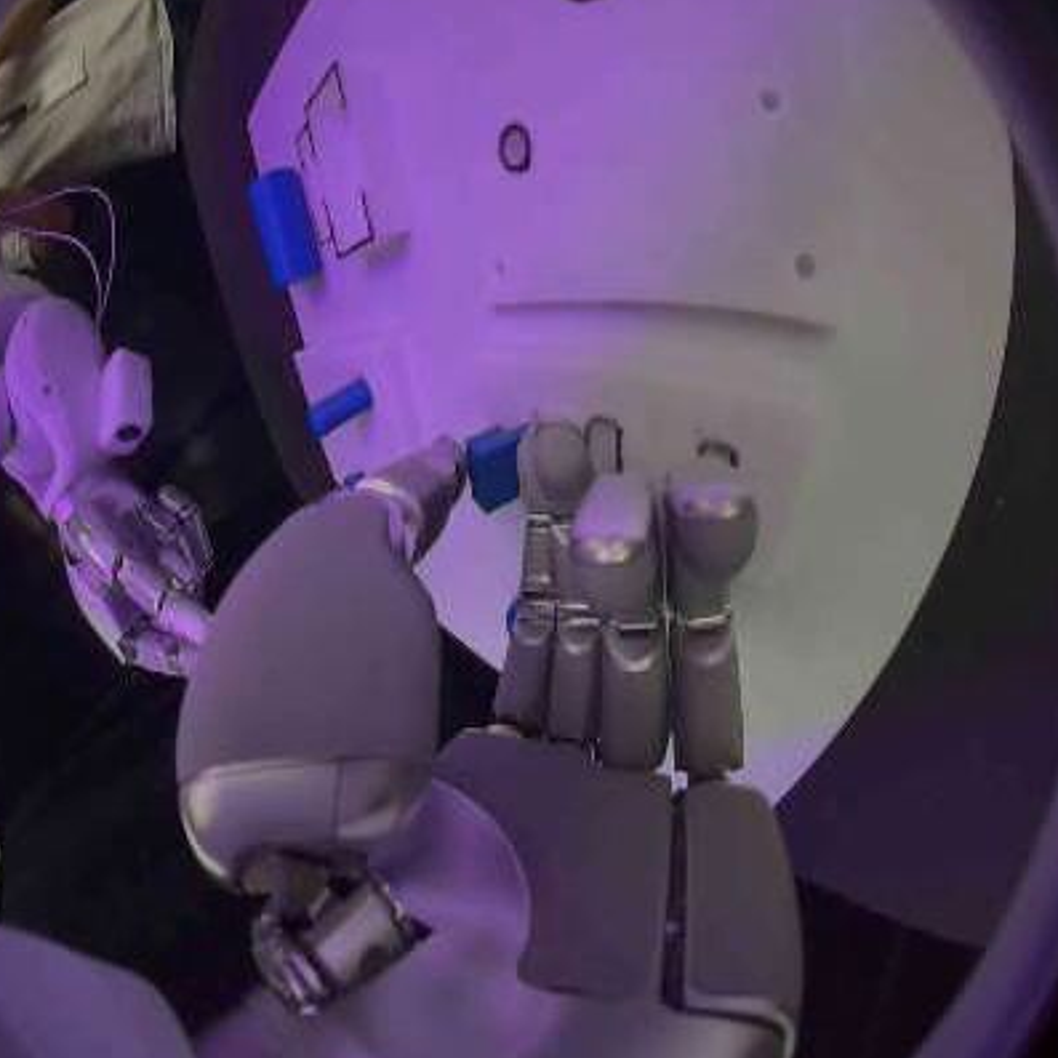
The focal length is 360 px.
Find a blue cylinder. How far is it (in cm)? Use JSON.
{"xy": [326, 417], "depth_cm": 18.5}
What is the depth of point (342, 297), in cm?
19.9
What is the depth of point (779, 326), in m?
0.068
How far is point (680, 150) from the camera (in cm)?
6.0
